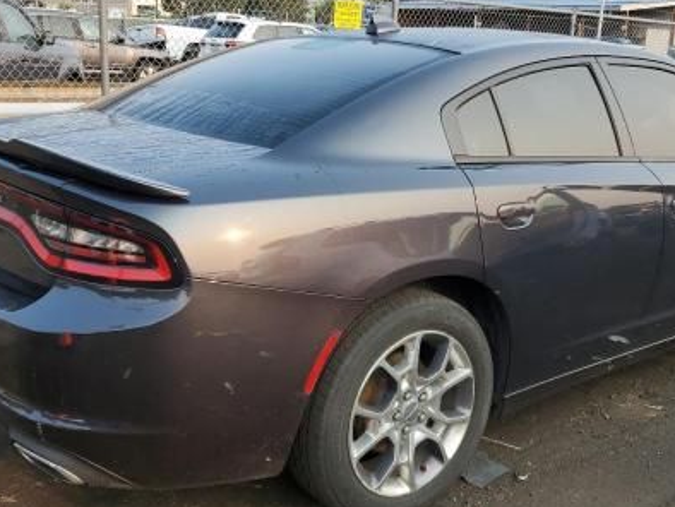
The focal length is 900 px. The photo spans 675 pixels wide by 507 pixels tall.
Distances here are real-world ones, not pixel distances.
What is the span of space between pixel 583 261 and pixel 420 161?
795 millimetres

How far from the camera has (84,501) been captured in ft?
9.95

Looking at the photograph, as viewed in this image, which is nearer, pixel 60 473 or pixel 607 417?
pixel 60 473

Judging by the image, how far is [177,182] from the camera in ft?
8.03

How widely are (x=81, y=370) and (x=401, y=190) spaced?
3.46ft

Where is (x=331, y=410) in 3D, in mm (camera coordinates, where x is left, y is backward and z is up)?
(17, -2615, -459)

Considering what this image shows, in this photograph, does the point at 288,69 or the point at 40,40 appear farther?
the point at 40,40

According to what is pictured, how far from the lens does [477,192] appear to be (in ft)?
9.50

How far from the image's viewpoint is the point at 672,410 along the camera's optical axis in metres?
3.86

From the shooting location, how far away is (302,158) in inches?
105

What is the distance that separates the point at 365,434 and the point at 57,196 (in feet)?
3.79

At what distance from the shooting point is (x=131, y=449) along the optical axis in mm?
2409

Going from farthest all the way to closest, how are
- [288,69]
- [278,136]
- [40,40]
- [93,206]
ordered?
[40,40]
[288,69]
[278,136]
[93,206]

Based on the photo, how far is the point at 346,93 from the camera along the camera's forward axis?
9.85ft

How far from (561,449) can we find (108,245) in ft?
6.59

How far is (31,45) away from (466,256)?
354 inches

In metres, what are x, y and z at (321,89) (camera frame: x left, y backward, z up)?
(0.05, -3.09, 0.56)

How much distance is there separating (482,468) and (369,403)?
0.73m

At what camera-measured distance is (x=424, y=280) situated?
281 cm

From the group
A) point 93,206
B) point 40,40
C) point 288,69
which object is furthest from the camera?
point 40,40

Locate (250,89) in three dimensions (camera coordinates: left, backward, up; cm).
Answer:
(31, -328, 59)

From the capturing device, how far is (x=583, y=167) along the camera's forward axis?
10.8 feet

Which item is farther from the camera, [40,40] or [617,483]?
[40,40]
